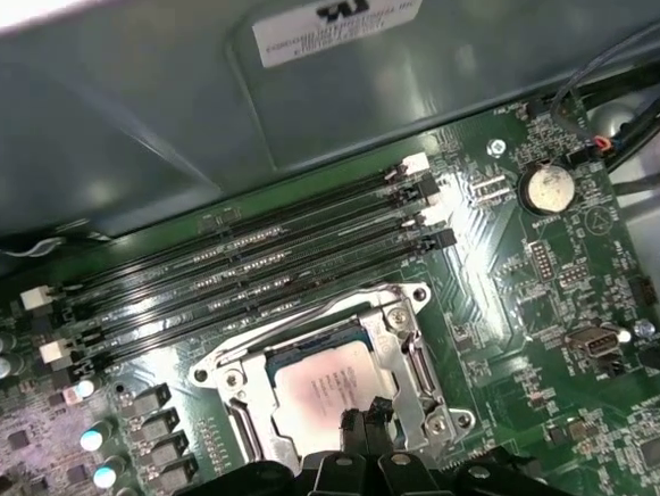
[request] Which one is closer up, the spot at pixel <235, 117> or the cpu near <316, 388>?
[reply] The spot at pixel <235, 117>
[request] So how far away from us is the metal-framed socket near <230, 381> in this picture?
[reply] 17.9cm
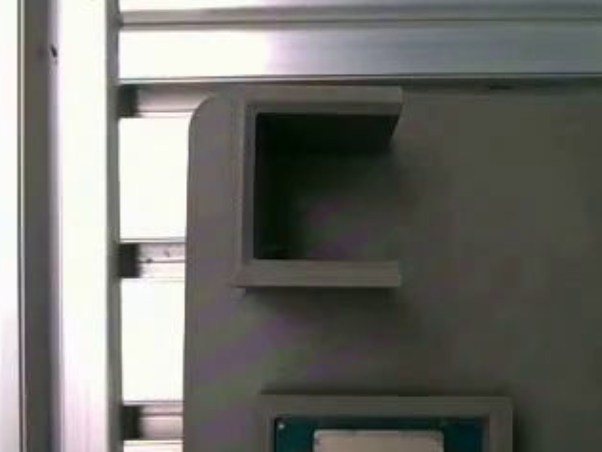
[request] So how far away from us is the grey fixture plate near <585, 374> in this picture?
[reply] 17.7cm
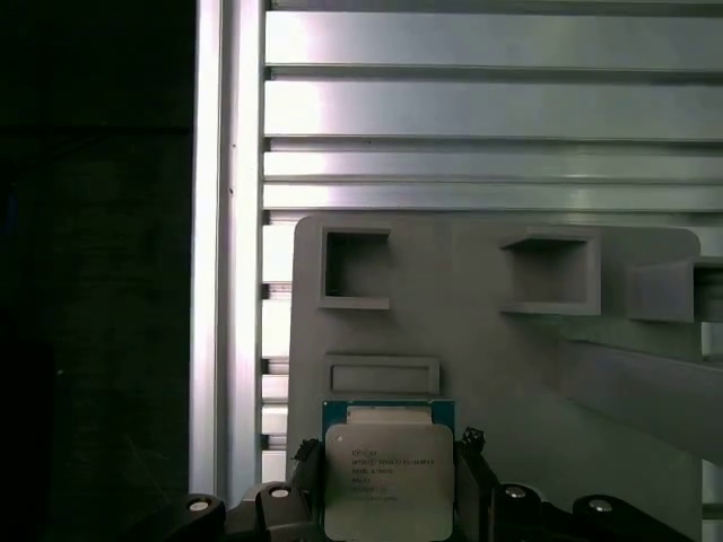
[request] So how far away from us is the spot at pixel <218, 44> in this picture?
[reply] 24.3cm
